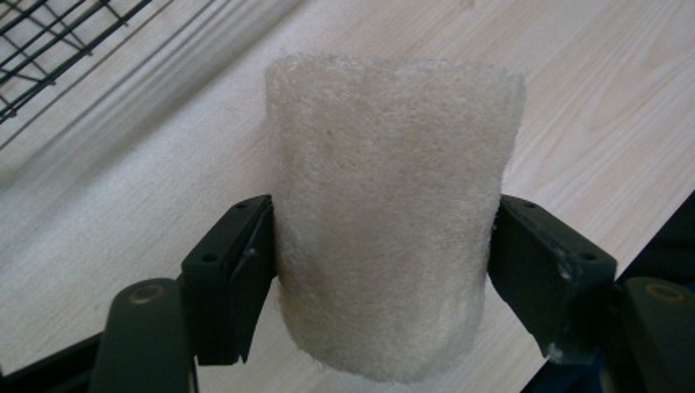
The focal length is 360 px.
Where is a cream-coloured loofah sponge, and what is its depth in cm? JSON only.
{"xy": [394, 131], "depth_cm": 6.3}
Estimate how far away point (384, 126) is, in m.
0.062
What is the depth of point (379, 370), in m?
0.085
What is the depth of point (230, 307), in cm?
6.7
